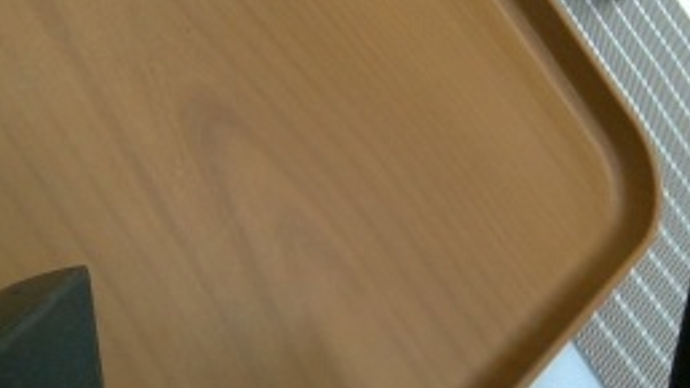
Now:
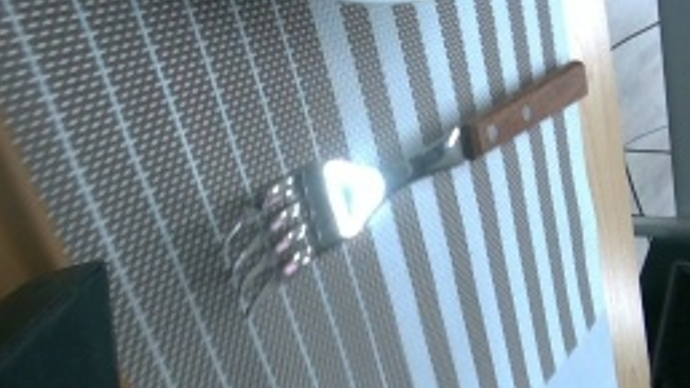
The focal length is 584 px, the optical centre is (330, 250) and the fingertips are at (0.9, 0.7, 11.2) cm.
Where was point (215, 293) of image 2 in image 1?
[579, 6]
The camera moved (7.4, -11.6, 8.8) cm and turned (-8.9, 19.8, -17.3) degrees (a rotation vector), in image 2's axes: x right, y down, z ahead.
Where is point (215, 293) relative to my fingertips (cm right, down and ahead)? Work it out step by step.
In image 1: (579, 6)
Lens distortion: small
Without the rotation = (579, 6) rotated by (8.9, -19.8, 17.3) degrees = (445, -21)
Parallax in y = -21 - 293 = -314 px
Pixels from centre = -21 - 250 = -271 px
Depth = (focal length * move down - pixels from centre * move ahead) / parallax = (584 * (-11.6) - (-271) * 8.8) / (-314) = (-6774.4 - (-2384.8)) / (-314) = -4389.6 / (-314) = 14.0 cm
Right of the camera = (x - centre x) * depth / focal length = (215 - 330) * 14.0 / 584 = -2.8 cm
Down from the camera = (y - centre y) * depth / focal length = (293 - 250) * 14.0 / 584 = 1.0 cm
Offset = (right, down, depth) - fingertips = (-2.8, 1.0, 14.0) - (0.9, 0.7, 11.2) = (-3.7, 0.3, 2.8) cm
Would the fingertips close on that exact spot? no
